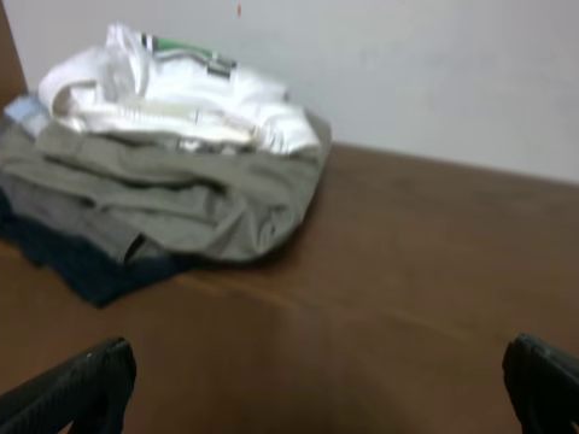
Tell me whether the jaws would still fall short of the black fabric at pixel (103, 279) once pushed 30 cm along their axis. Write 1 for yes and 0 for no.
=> 0
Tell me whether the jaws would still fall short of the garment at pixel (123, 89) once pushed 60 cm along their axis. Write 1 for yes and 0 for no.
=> 0
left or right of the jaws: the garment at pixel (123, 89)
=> left
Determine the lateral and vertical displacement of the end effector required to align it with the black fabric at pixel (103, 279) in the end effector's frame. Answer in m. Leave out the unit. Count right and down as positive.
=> [-0.169, 0.104]
